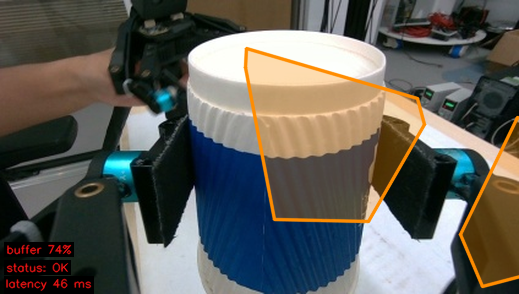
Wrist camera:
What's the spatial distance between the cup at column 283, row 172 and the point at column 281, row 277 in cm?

3.7cm

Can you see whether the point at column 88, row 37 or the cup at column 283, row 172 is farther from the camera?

The point at column 88, row 37

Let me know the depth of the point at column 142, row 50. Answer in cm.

22.2cm

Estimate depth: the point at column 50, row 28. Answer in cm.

208.6cm

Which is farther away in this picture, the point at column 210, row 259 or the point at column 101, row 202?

The point at column 210, row 259

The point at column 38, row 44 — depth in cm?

210.0cm

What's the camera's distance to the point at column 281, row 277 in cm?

8.4cm

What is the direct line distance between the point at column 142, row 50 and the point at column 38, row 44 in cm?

261.2cm

